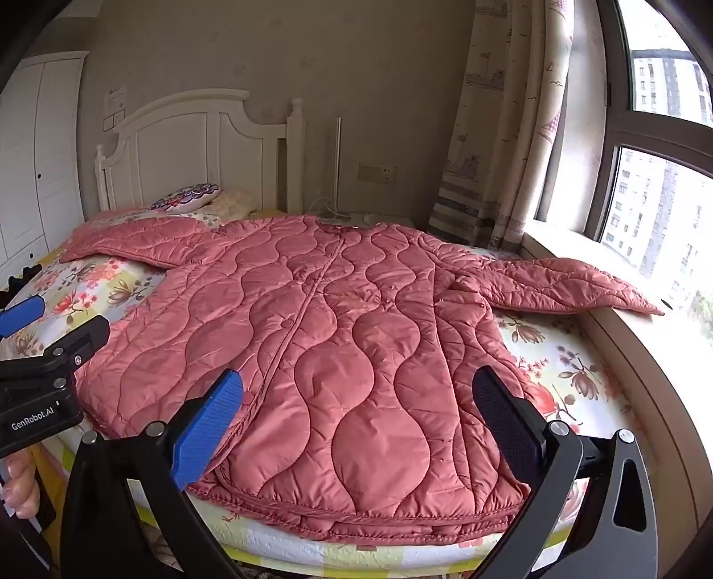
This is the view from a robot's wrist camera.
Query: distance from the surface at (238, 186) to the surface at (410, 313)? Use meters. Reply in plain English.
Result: As the crow flies, the surface at (238, 186) to the surface at (410, 313) is 1.259 meters.
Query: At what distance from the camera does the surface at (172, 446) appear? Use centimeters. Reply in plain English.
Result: The depth of the surface at (172, 446) is 5.5 centimeters.
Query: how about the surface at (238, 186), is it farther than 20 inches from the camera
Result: Yes.
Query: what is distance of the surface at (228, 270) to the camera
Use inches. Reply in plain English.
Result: The surface at (228, 270) sits 16.0 inches from the camera.
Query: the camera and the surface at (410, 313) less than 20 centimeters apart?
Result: No.
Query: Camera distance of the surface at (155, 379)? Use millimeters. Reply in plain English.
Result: From the lens, the surface at (155, 379) is about 210 millimeters away.
